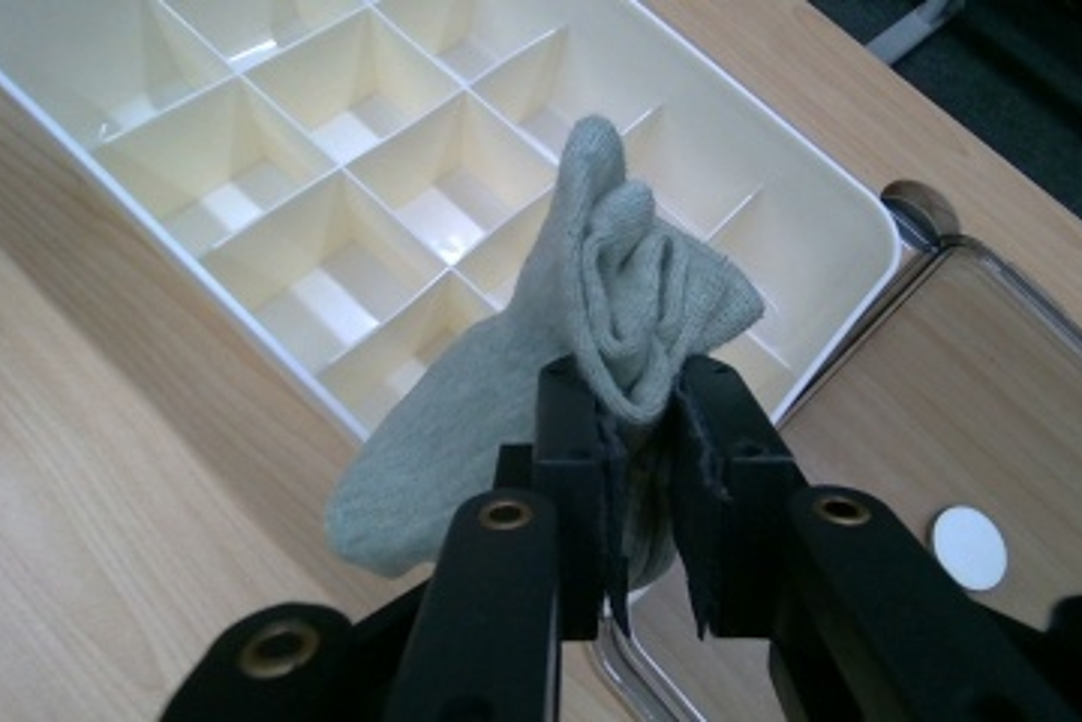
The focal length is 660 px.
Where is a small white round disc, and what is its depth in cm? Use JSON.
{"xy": [969, 549], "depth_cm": 28.1}
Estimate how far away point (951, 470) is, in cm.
29.7
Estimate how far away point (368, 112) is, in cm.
30.6
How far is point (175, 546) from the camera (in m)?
0.226
